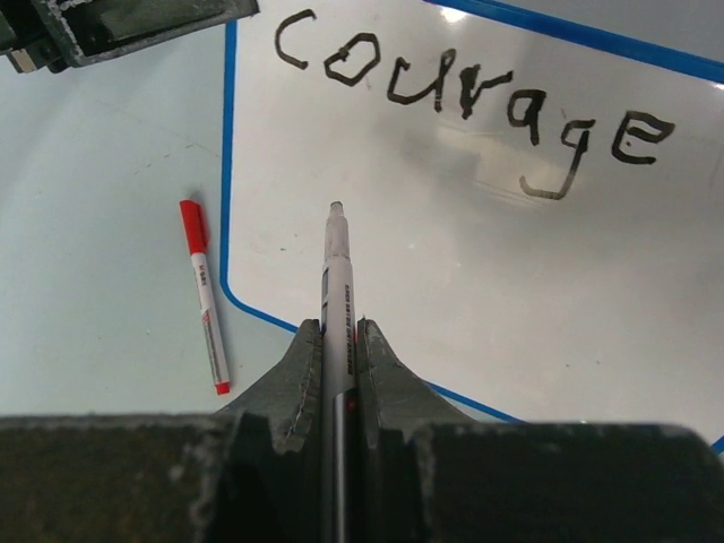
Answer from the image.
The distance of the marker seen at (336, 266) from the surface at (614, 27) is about 13 in.
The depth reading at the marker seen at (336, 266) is 6 in.
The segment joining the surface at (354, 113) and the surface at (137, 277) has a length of 9 in.
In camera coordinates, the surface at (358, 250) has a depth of 10 in.
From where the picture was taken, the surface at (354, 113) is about 9 in away.
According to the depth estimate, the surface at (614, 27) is 14 in from the camera.
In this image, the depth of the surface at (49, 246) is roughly 14 in.
